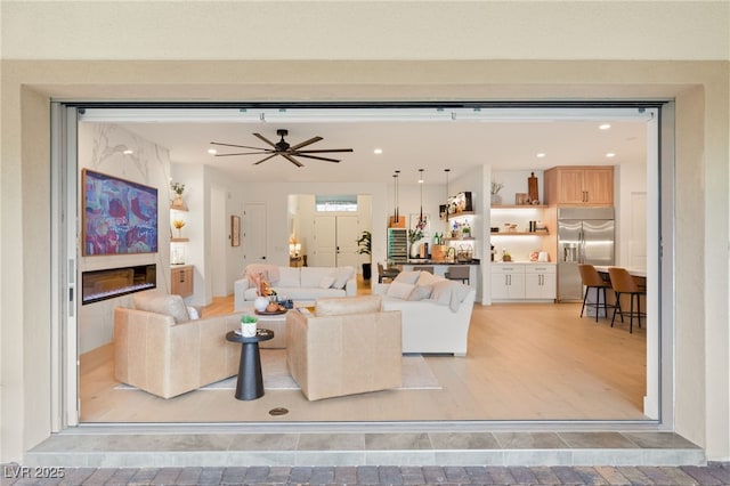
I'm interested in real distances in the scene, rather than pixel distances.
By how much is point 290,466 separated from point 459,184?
8813 mm

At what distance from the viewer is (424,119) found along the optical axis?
126 inches

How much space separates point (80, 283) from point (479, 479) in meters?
4.58

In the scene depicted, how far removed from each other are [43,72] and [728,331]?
4606 millimetres

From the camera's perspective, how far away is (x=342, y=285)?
7.77 metres

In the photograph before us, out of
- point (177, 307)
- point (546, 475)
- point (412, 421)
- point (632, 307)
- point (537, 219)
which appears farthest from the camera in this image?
point (537, 219)

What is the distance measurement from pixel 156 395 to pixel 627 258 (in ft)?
28.8

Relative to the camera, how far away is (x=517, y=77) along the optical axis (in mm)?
2771

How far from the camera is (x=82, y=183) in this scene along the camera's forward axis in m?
5.10

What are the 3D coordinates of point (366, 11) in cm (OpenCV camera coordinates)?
(1, -145, 274)

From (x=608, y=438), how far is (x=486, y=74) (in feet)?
8.18

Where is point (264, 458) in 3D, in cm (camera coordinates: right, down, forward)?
(-62, 132, 268)

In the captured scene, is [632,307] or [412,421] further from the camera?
[632,307]

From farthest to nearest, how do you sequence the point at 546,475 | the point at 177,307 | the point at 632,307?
the point at 632,307 → the point at 177,307 → the point at 546,475

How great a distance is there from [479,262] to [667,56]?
642cm

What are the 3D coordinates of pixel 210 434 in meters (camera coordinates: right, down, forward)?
(-1.02, 1.27, 2.89)

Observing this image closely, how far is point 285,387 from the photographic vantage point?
3.88 meters

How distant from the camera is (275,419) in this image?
125 inches

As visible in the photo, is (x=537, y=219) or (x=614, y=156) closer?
(x=614, y=156)

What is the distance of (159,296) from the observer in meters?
3.88

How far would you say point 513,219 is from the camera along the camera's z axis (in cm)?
952

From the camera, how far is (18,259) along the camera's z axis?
8.88 feet

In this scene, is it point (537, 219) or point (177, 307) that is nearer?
point (177, 307)
